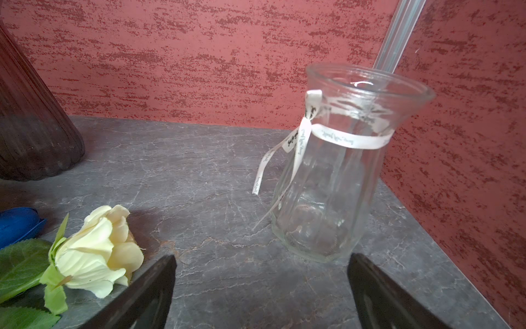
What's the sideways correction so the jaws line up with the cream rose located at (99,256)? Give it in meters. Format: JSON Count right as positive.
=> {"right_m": -0.128}
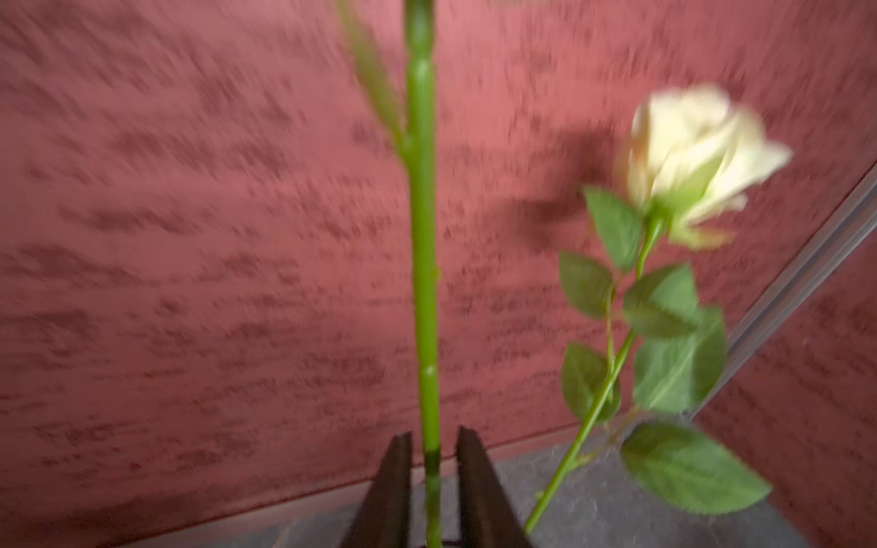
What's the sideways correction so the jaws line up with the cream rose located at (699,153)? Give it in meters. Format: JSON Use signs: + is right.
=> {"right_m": 0.130}
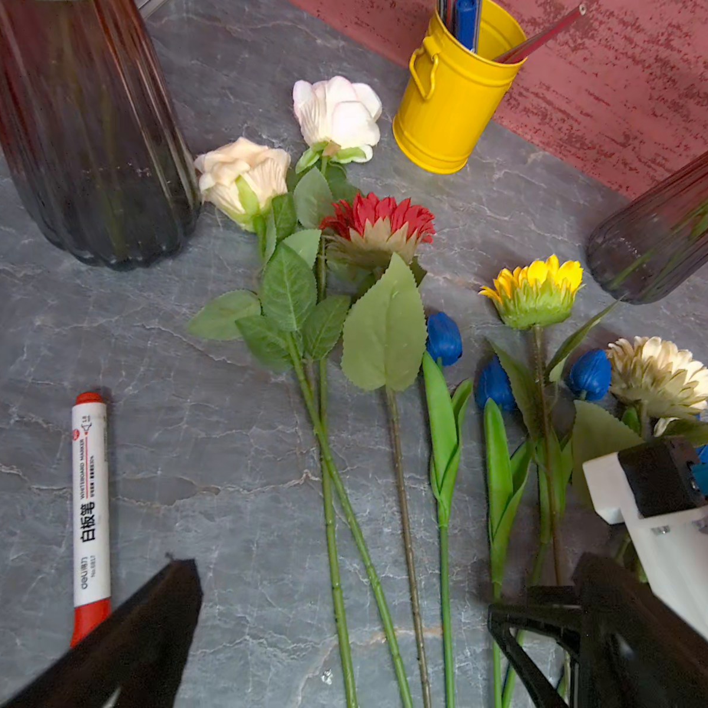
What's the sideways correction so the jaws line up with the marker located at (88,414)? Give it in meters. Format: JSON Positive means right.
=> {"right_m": -0.173}
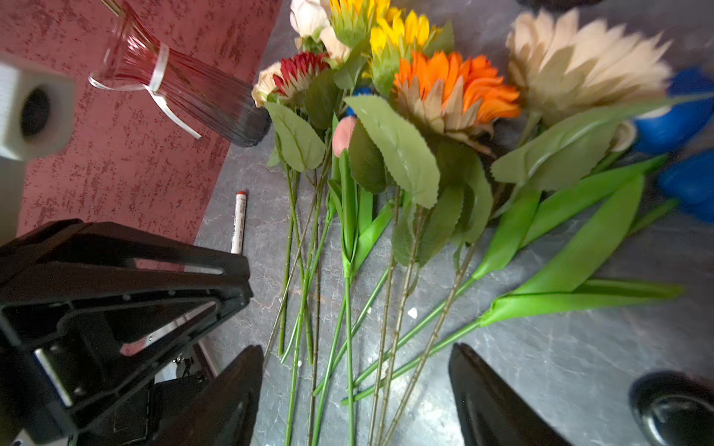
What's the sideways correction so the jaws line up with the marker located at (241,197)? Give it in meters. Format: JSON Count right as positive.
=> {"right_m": -0.200}
